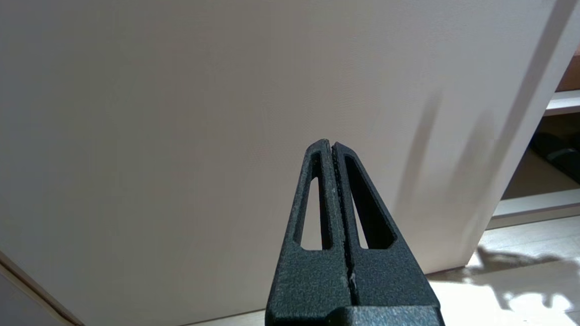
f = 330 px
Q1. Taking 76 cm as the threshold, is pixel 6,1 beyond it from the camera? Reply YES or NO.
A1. NO

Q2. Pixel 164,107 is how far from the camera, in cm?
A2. 43.6 cm

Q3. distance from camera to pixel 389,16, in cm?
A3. 39.7 cm

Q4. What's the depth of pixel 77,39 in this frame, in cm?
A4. 37.0 cm

